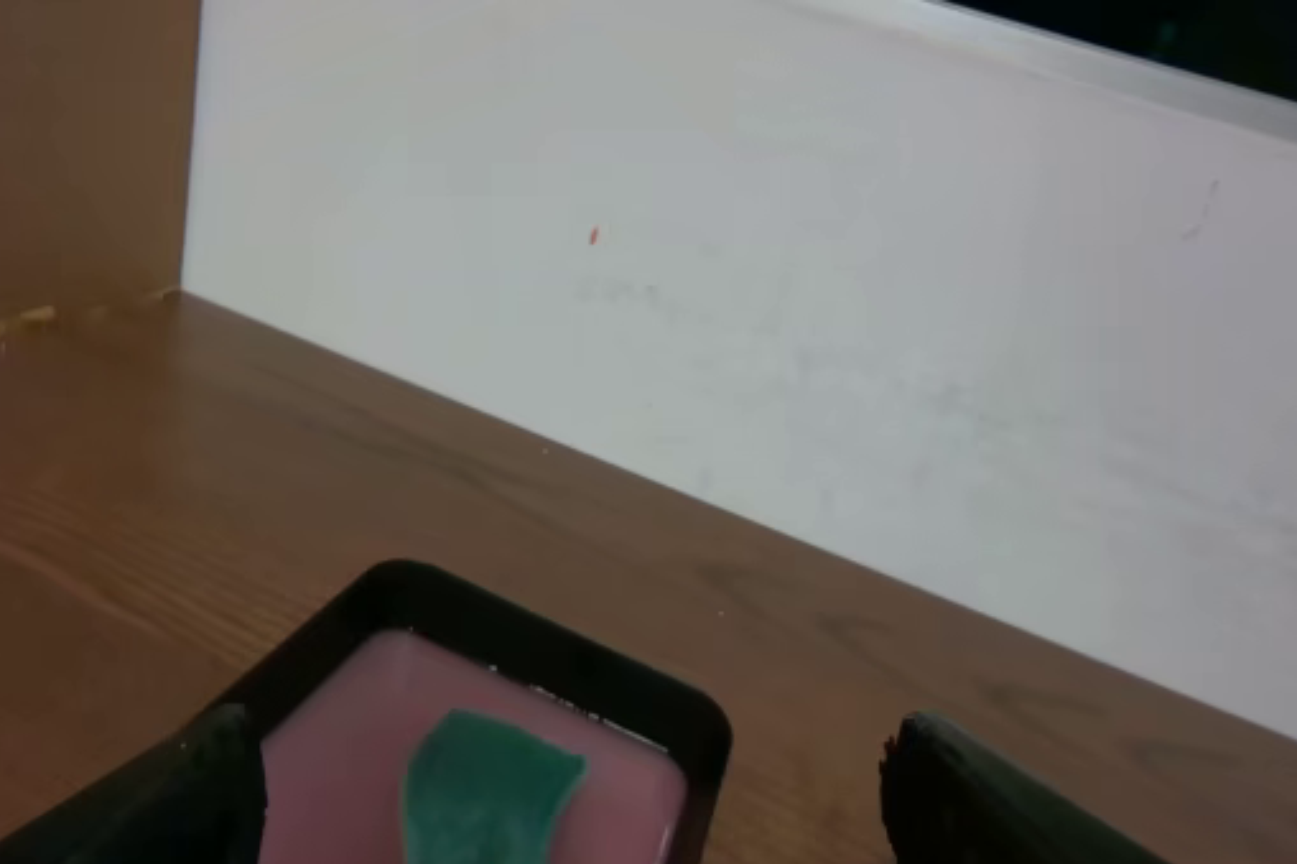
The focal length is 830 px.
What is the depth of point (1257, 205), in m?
0.48
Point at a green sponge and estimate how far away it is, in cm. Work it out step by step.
Pixel: (487, 786)
Edge pixels: (403, 811), (553, 826)
Apparent span = sqrt((553 - 403)^2 + (826 - 811)^2) = 151 px
True span ≈ 5.7 cm
Distance = focal length * true span / apparent span = 830 * 5.7 / 151 = 31.3 cm
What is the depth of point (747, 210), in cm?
56.6
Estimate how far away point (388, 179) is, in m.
0.63
